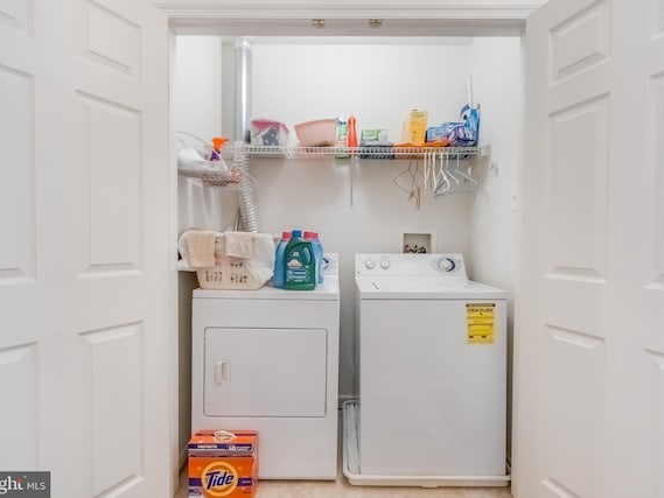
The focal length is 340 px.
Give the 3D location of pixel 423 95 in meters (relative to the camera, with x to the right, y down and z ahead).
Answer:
(0.66, -1.11, 2.43)

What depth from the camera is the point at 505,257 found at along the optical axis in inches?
72.4

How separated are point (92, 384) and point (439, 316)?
141cm

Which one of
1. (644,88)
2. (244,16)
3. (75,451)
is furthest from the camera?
(244,16)

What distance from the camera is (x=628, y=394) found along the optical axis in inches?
41.3

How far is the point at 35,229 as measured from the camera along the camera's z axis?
1081mm

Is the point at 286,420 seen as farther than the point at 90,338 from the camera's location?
Yes

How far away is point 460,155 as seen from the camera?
2.20 metres

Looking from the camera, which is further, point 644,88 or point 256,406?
point 256,406

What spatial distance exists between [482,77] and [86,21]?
6.89ft

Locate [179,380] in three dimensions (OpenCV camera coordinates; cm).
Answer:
(-78, 67, 176)

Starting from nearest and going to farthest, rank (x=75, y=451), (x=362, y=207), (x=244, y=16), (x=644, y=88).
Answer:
(x=644, y=88)
(x=75, y=451)
(x=244, y=16)
(x=362, y=207)

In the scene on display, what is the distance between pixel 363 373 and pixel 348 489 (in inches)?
21.9

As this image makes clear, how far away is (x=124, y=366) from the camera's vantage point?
1.32 m

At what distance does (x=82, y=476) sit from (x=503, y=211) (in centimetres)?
219

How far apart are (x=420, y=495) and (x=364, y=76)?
2566 mm

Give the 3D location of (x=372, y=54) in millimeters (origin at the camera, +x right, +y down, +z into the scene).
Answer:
(299, -1411, 2444)

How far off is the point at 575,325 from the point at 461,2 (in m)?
1.38

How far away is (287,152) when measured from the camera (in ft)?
7.31

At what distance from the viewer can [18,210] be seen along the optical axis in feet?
3.44

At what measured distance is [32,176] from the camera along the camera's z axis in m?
1.07

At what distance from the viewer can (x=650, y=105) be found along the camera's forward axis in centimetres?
99
